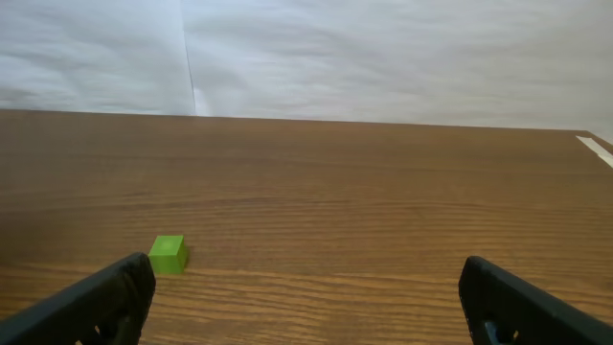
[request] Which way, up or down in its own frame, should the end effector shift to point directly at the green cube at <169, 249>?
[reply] Down
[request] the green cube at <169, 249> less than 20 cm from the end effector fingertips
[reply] Nope
